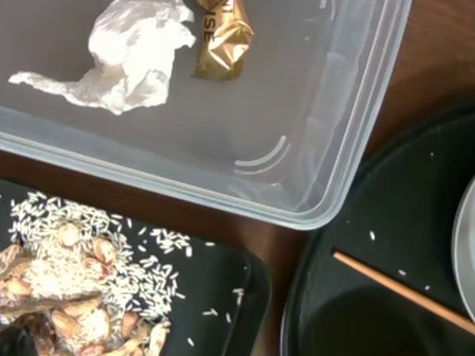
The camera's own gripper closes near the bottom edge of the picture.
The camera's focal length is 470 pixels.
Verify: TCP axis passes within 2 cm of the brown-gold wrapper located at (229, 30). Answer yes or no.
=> no
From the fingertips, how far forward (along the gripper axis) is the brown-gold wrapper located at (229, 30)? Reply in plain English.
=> In the gripper's forward direction, the gap from the tips to the brown-gold wrapper located at (229, 30) measures 0.226 m.
